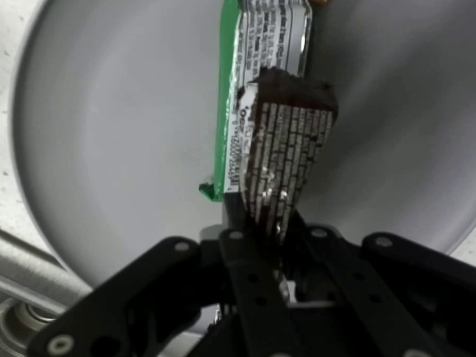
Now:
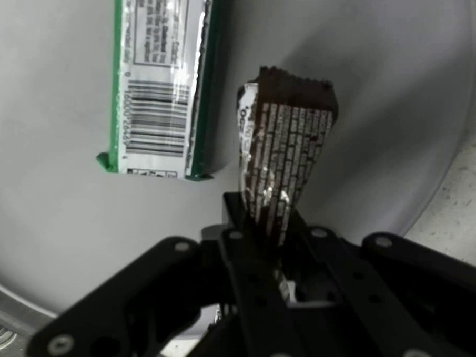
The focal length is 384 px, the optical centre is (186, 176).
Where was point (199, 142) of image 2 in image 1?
hidden
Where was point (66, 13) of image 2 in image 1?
[179, 68]
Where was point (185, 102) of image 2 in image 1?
hidden
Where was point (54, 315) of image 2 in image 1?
hidden
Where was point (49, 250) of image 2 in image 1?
hidden
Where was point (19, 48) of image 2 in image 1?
[138, 100]
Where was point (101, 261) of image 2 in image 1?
hidden
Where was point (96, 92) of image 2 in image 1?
[201, 130]
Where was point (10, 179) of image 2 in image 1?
[123, 209]
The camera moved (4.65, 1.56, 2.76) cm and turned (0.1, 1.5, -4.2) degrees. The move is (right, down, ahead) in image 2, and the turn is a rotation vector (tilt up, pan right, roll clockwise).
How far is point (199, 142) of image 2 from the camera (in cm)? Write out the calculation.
In image 1: hidden, so can't triangulate
Depth ~ 16.7 cm
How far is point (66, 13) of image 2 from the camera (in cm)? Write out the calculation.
In image 1: (179, 68)
Lens distortion: small
Corrected for the turn = (179, 68) rotated by (-0.1, -1.5, 4.2) degrees = (177, 68)
Shift in x = 177 - 66 = 111 px
Pixels from centre = 177 - 186 = -9 px
Depth = (focal length * move right - pixels from centre * move ahead) / shift = (384 * 4.65 - (-9) * 2.76) / 111 = (1785.6 - (-24.84)) / 111 = 1810.44 / 111 = 16.3 cm
